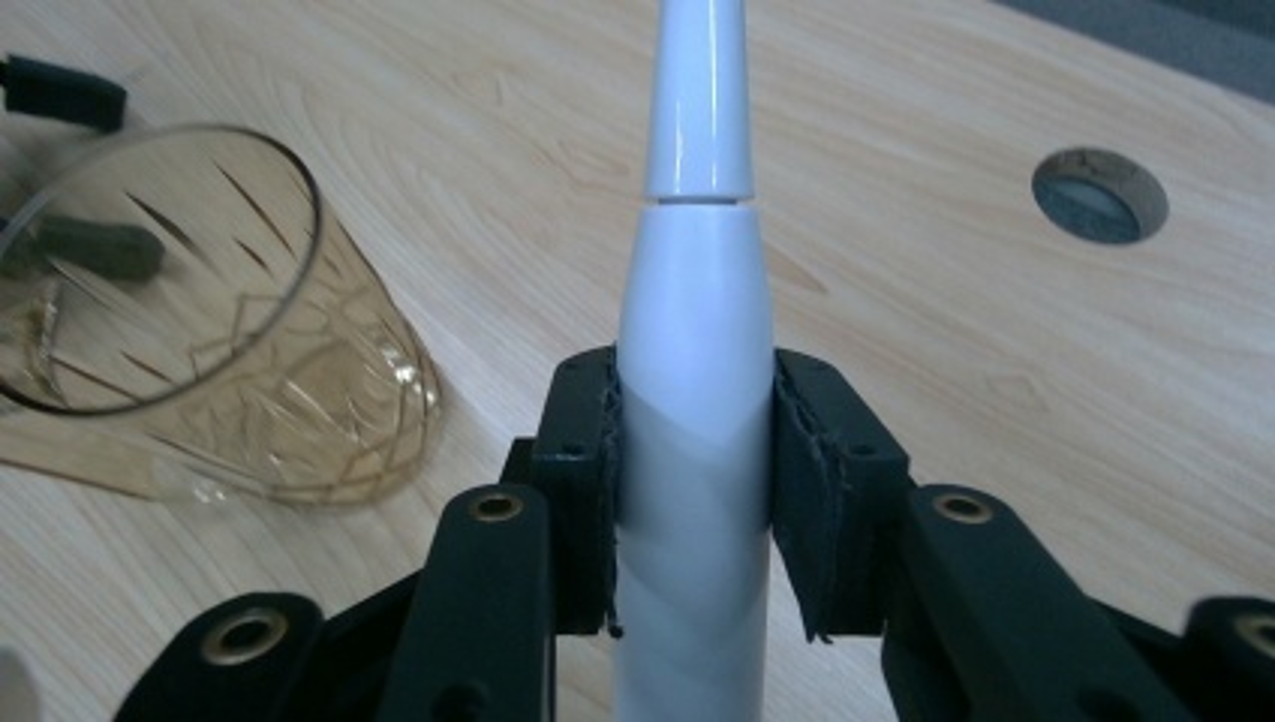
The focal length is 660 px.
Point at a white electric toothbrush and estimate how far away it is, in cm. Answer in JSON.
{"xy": [696, 347], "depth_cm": 8.6}
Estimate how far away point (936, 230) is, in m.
0.255
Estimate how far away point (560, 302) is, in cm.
25.0
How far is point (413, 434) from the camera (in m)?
0.211
